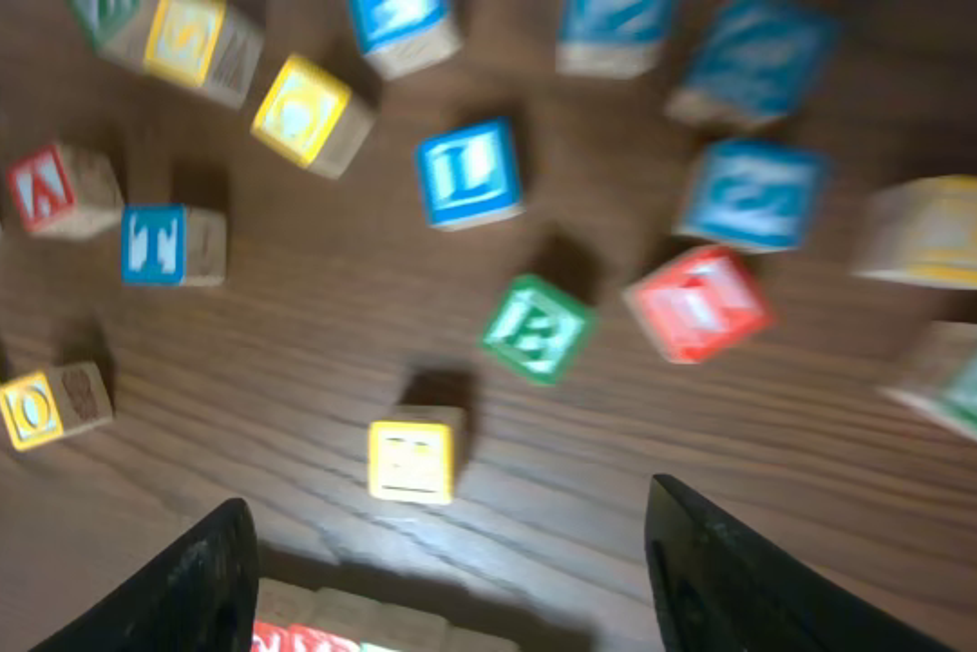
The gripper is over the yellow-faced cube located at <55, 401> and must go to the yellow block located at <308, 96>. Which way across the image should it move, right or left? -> right
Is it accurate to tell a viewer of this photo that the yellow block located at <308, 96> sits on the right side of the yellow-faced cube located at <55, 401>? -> yes
